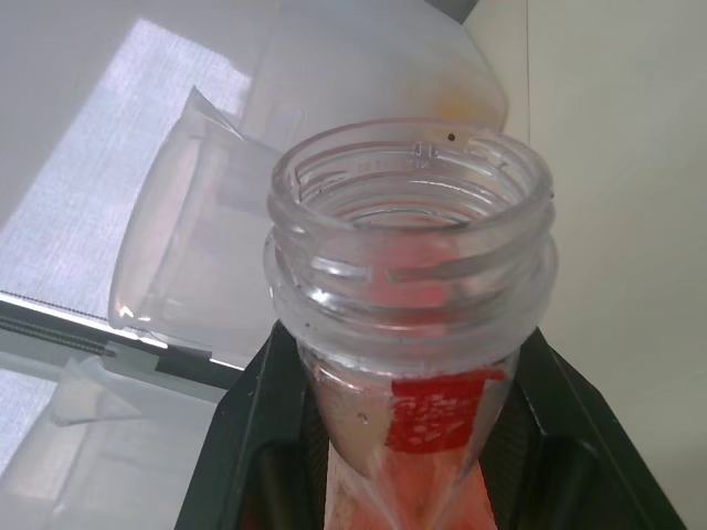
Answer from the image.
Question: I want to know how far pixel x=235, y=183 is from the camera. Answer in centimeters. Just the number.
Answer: 31.4

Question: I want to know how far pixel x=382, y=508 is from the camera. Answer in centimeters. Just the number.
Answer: 6.9

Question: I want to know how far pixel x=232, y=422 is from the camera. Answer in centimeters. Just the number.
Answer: 6.0

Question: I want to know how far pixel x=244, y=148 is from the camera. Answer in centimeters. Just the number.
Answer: 33.7

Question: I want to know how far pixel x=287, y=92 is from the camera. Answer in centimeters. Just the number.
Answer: 37.1

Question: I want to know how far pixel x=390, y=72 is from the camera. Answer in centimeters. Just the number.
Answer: 36.0

